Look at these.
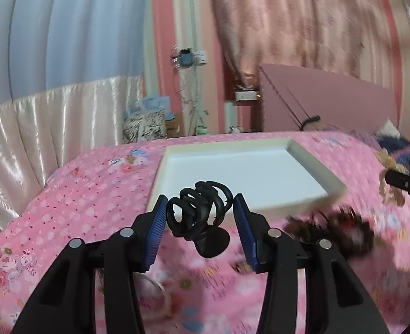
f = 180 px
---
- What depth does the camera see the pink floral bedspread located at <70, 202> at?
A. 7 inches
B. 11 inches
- B
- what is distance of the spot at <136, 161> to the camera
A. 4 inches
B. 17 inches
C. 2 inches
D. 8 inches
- B
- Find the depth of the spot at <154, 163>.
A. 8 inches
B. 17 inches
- B
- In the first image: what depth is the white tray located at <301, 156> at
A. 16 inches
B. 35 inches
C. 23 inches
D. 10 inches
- A
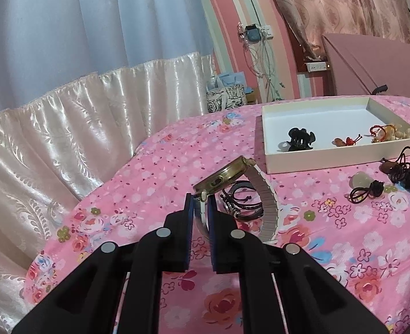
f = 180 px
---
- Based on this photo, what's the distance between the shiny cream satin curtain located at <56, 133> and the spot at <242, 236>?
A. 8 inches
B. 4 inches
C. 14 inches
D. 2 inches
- C
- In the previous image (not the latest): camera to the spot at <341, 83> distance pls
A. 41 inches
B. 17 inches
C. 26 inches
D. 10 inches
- A
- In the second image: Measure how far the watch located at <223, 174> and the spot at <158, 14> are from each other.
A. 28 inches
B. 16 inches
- A
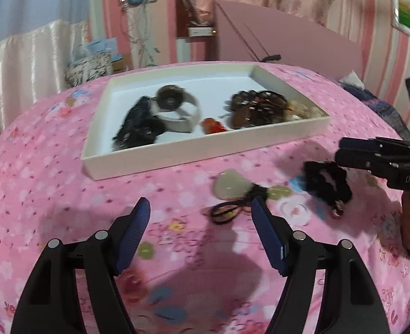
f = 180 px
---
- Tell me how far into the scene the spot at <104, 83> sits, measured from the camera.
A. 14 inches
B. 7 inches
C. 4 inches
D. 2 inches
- A
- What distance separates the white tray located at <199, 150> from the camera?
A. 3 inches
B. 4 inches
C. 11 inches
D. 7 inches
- D
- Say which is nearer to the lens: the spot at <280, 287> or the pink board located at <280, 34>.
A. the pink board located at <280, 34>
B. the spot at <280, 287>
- B
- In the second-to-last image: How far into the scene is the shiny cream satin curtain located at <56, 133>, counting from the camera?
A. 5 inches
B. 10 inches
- B
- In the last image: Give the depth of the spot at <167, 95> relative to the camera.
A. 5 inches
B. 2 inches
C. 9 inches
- C
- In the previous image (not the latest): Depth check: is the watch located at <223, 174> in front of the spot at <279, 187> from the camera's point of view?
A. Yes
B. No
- A
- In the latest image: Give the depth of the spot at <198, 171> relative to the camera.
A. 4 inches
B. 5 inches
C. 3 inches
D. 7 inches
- D
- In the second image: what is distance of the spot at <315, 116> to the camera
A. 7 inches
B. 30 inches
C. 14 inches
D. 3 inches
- C
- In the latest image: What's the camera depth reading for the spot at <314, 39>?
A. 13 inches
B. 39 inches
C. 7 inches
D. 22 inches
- B
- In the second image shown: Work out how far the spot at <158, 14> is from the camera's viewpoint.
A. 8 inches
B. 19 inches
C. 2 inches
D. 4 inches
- B
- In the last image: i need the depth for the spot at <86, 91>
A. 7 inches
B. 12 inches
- B
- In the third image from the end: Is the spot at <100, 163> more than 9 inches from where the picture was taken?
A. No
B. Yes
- B
